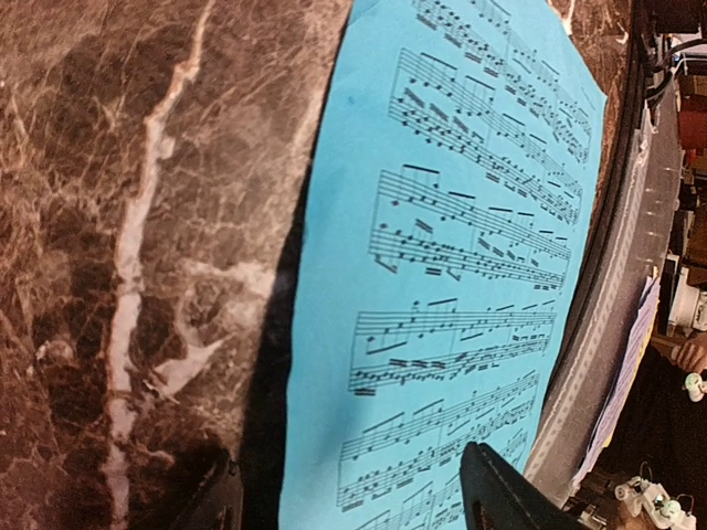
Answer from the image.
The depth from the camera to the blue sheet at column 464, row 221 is 13.1cm.
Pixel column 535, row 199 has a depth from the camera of 16.0cm.
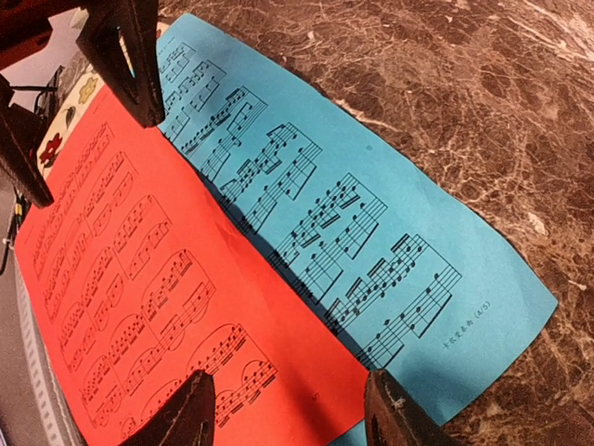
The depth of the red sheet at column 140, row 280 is 16.1cm.
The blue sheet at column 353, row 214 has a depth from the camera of 12.7cm.
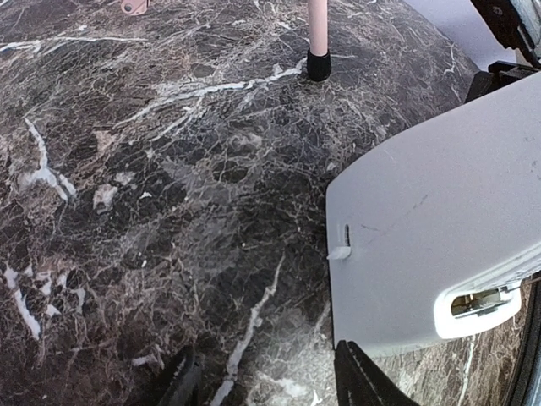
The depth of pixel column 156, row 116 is 16.1cm.
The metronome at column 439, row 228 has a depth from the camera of 9.4cm.
